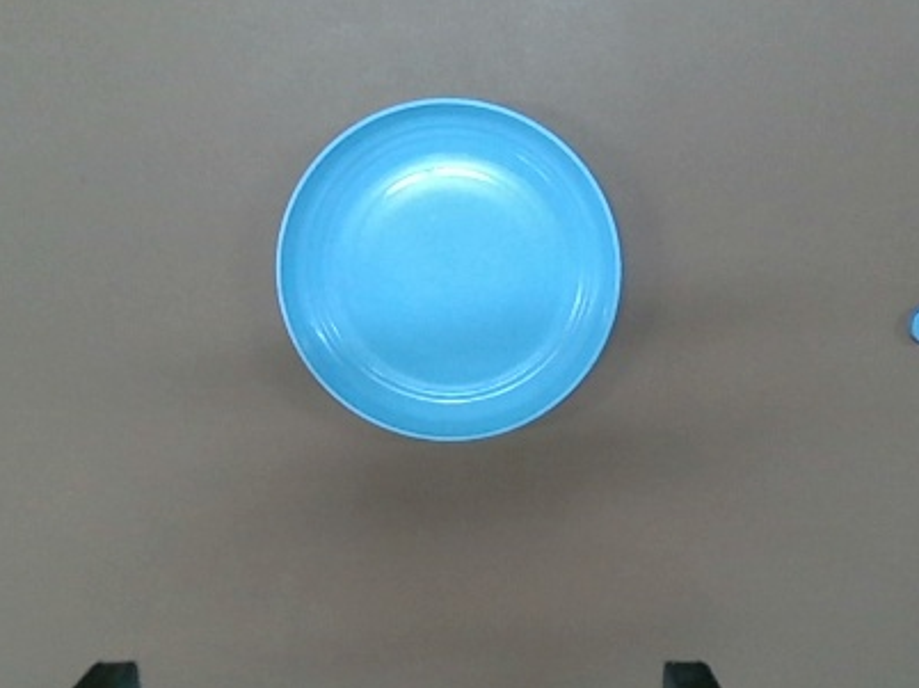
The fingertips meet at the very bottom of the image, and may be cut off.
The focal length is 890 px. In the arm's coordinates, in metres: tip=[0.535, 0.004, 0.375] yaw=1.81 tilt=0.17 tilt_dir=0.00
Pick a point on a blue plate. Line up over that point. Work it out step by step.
Blue plate: at (449, 245)
Where the gripper would land: (466, 292)
Offset right in the picture ≈ -0.010 m
Offset up in the picture ≈ 0.027 m
Picture right, in the arm's axes = (cos(yaw), sin(yaw)) = (cos(1.81), sin(1.81)) = (-0.237, 0.972)
Picture up, in the arm's axes = (-sin(yaw), cos(yaw)) = (-0.972, -0.237)
Move = offset right × picture right + offset up × picture up = -0.010 × (-0.237, 0.972) + 0.027 × (-0.972, -0.237) = (-0.024, -0.016) m
Goal = tip + move = (0.535, 0.004) + (-0.024, -0.016) = (0.511, -0.012) m
Distance to move = √((-0.024)² + (-0.016)²) = 0.029 m
Already lined up (within 0.02 m)? 0.029 ≥ 0.02, so no
